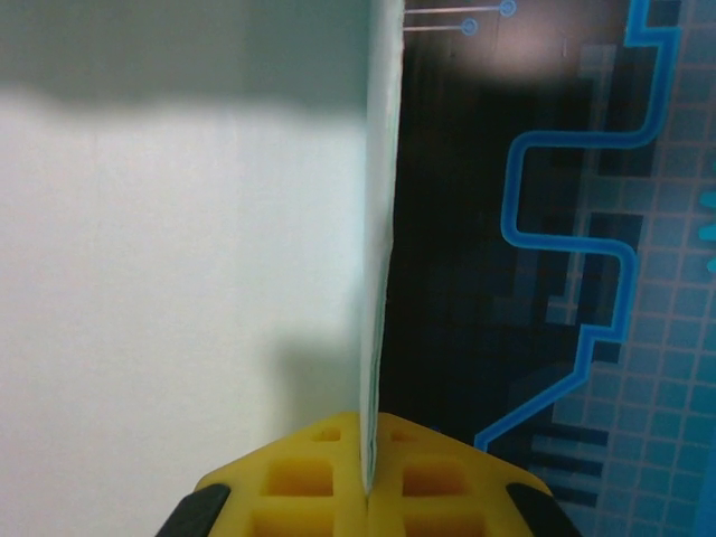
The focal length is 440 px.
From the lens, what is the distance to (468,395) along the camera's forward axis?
0.568 meters

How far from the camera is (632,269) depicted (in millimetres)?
491

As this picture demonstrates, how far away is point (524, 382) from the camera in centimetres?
54.6

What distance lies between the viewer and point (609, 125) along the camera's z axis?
1.543ft

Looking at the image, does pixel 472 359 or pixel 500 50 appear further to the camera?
pixel 472 359

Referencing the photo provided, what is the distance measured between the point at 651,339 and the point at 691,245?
11.3 cm

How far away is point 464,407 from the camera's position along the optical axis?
572 mm

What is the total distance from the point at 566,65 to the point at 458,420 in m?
0.443

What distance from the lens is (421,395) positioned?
585mm

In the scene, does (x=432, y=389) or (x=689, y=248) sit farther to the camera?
(x=432, y=389)

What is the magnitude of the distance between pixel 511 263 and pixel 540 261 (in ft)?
0.108

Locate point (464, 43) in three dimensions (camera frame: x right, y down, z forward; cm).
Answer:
(11.9, -26.0, 49.2)

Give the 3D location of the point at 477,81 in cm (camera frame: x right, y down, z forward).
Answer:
(13.4, -21.8, 49.6)

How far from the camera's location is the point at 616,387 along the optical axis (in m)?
0.519

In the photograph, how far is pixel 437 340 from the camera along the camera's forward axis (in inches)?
22.24

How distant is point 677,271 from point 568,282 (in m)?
0.112
